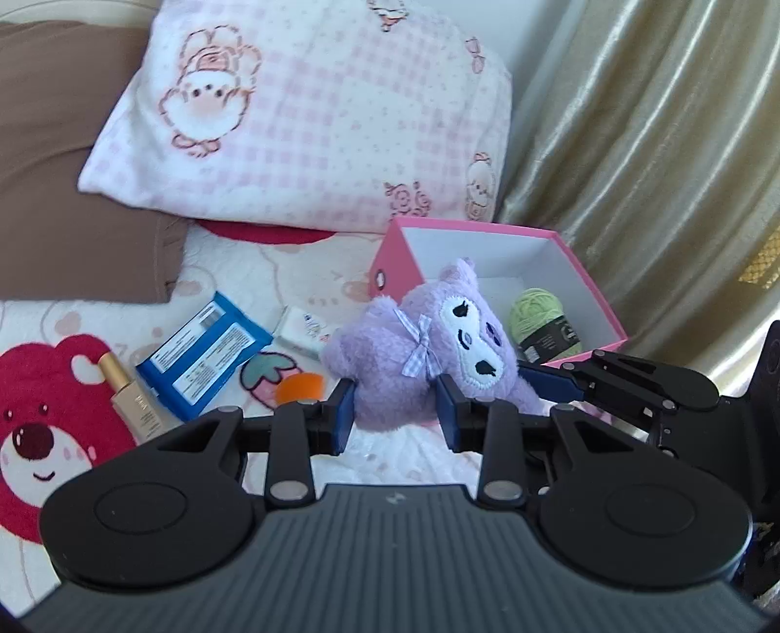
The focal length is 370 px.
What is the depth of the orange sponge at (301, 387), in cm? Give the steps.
Physical size ≈ 4.8 cm
Edges: (275, 390), (326, 385)
Size in the image = √((326 - 275)² + (390 - 385)²) = 51 px
Distance = focal length · physical size / size in the image = 370 · 4.8 / 51 = 34.8 cm
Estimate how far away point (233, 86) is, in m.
0.306
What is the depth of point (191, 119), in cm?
29.0
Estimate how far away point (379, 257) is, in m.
0.430
